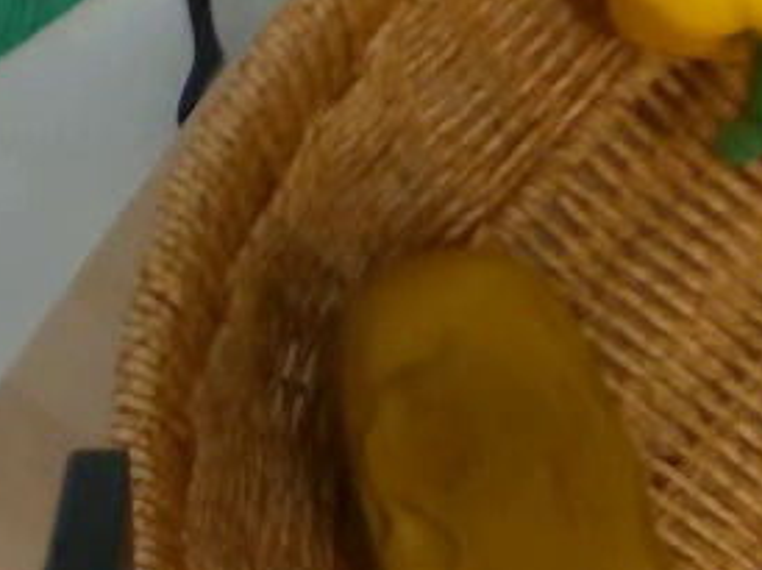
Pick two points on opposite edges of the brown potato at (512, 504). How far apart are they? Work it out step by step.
Physical size ≈ 5.0 cm
Edges: (359, 551), (641, 466)
Size in pixels = √((641 - 359)² + (551 - 466)²) = 295 px
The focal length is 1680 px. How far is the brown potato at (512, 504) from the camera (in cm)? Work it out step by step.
Depth = focal length · physical size / size in pixels = 1680 · 5.0 / 295 = 28.5 cm
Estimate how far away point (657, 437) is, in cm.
33.5
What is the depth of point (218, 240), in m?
0.291
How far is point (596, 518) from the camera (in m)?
0.278
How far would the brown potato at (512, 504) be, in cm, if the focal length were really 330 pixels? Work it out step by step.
Depth = focal length · physical size / size in pixels = 330 · 5.0 / 295 = 5.6 cm
